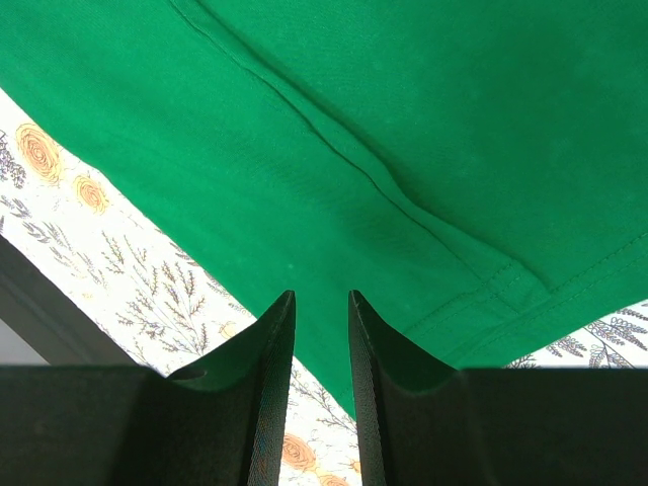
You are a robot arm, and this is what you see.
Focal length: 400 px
What's the camera's distance to the stitched hem at (528, 299)? Write "can't see it" for anything that's not in the picture.
around 6.2 inches
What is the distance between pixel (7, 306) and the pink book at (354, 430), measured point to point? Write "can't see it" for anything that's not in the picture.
can't see it
Is the separation between pixel (201, 198) and the camera under 4 inches? (yes/no)
no
